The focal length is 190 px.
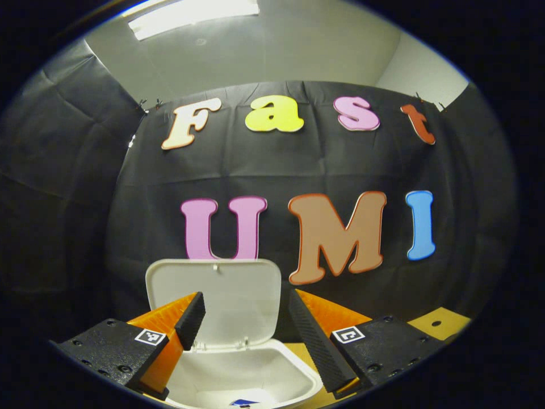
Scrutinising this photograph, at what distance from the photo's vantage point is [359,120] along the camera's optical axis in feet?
1.879

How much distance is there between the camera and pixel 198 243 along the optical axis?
544 mm

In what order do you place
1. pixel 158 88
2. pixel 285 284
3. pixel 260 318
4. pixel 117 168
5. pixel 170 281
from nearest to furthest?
pixel 170 281 < pixel 260 318 < pixel 285 284 < pixel 117 168 < pixel 158 88

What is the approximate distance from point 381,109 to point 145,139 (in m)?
1.117

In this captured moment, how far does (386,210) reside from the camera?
19.71 inches

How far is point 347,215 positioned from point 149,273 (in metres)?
0.508

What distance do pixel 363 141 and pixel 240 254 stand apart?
1.999ft

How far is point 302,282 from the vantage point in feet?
1.615

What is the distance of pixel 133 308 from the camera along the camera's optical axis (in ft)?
1.631

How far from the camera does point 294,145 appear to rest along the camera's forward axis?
588mm

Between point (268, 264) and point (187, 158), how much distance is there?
1.906 feet

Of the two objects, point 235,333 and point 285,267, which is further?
point 285,267

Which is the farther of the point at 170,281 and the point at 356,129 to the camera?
the point at 356,129

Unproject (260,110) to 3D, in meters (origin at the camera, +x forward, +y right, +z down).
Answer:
(0.645, -0.035, -0.438)

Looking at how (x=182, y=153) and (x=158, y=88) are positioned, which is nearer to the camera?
(x=182, y=153)

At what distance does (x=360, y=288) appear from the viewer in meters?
0.477

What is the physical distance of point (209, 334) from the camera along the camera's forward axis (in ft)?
0.624

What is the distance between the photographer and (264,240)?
0.523 metres

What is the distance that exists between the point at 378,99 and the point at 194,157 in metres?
0.876

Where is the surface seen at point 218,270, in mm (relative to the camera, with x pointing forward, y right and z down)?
(208, -67, 97)

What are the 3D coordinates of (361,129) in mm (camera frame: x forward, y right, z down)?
(564, 345, -313)

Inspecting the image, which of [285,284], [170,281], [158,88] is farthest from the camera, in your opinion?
[158,88]

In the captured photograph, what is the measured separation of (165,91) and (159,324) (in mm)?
2294
